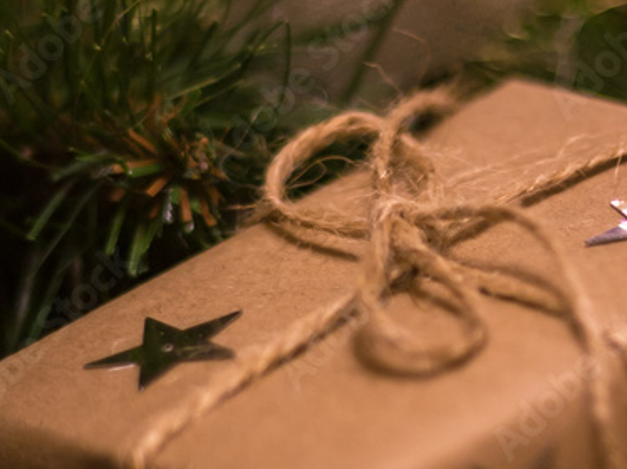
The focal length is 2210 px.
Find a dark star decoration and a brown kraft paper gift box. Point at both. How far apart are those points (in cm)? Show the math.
Dark star decoration: pixel (170, 347), depth ≈ 36.1 cm
Brown kraft paper gift box: pixel (440, 459), depth ≈ 32.7 cm
Difference in the image plane ≈ 4.7 cm
Depth difference = 36.1 − 32.7 = 3.4 cm
Distance = √(difference in the image plane² + depth difference²) = √(4.7² + 3.4²) = 5.8 cm
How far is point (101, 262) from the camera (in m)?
0.412
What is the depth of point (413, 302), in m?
0.362
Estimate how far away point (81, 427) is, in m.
0.350
